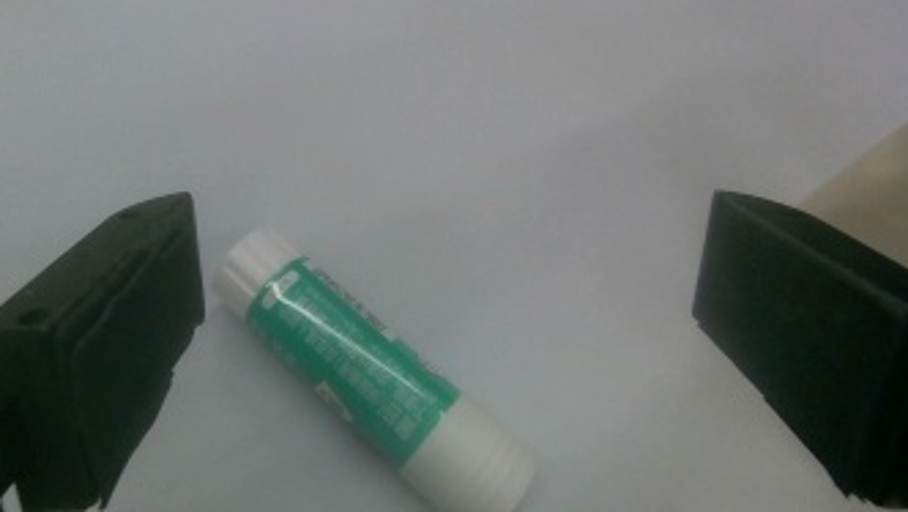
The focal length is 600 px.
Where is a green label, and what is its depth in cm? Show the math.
Position in the image: (373, 381)
Opposite edges: (267, 286), (431, 431)
Apparent span = sqrt((431 - 267)^2 + (431 - 286)^2) = 219 px
Real span: about 5.5 cm
Distance from the camera = focal length * real span / apparent span = 600 * 5.5 / 219 = 15.1 cm
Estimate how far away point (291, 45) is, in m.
0.243
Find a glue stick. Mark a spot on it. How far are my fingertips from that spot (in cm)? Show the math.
Where the fingertips would meet: pixel (442, 223), depth: about 11.4 cm
Glue stick: pixel (444, 442), depth: about 14.1 cm
Ahead = object depth - fingertip depth = 14.1 - 11.4 = 2.7 cm
Right of the fingertips: about 0.3 cm
Down from the fingertips: about 5.4 cm
Distance = sqrt(ahead^2 + right^2 + down^2) = sqrt(2.7^2 + 0.3^2 + 5.4^2) = 6.0 cm
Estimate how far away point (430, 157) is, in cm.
22.2
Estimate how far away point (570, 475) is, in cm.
16.5
